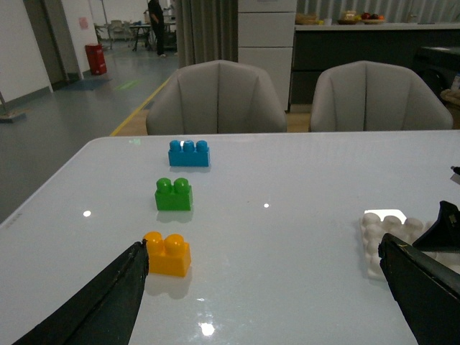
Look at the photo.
The blue three-stud brick near [188, 153] measures 6.3 centimetres across.
To grasp the green two-stud brick near [175, 194], the gripper must open about 6.7 centimetres.
Measured along its longest side, the blue three-stud brick near [188, 153] is about 9.8 centimetres.
Between the green two-stud brick near [175, 194] and the blue three-stud brick near [188, 153], the one closer to the camera is the green two-stud brick.
